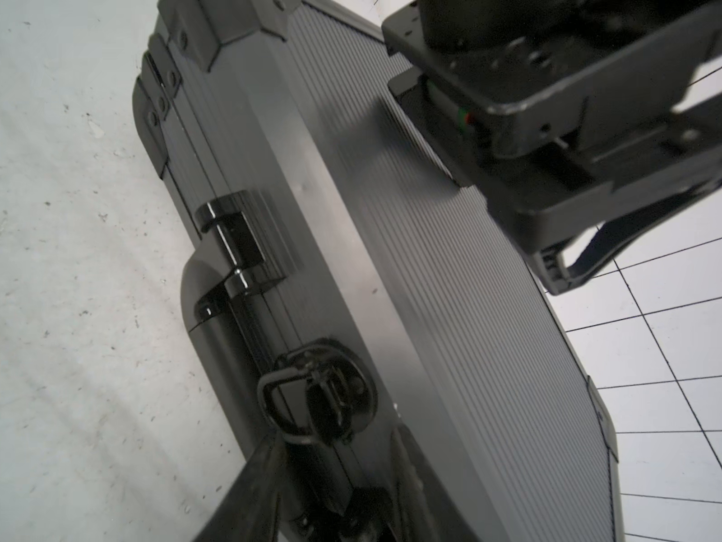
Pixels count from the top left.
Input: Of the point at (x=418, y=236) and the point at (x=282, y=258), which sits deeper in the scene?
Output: The point at (x=418, y=236)
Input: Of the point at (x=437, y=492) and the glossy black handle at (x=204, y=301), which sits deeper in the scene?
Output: The glossy black handle at (x=204, y=301)
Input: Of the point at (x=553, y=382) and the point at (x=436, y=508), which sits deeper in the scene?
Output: The point at (x=553, y=382)
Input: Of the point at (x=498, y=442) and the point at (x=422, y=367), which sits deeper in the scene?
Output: The point at (x=498, y=442)
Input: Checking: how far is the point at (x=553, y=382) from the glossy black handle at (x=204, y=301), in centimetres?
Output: Approximately 20.8 centimetres
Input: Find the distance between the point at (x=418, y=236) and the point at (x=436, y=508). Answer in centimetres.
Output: Approximately 9.6 centimetres
